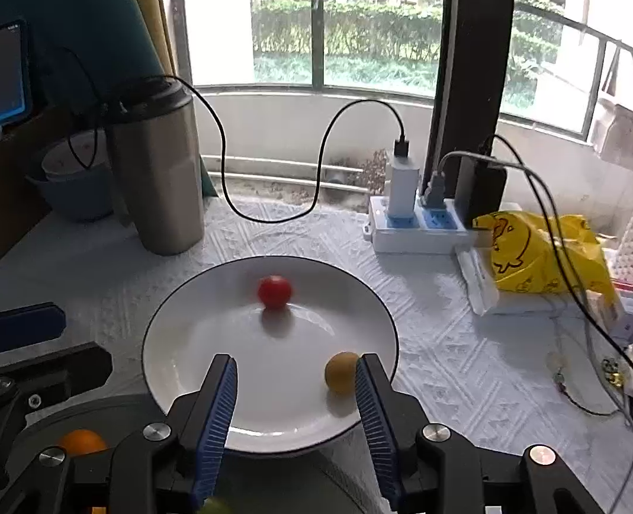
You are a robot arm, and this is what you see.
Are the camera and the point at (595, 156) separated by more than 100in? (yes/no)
no
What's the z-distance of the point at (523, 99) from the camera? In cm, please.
roughly 157.1cm
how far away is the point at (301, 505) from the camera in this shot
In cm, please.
roughly 17.7cm
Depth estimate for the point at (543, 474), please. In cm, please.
roughly 5.8cm
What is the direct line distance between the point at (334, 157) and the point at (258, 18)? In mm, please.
roughly 853mm
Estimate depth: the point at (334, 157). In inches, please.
roughly 72.7in
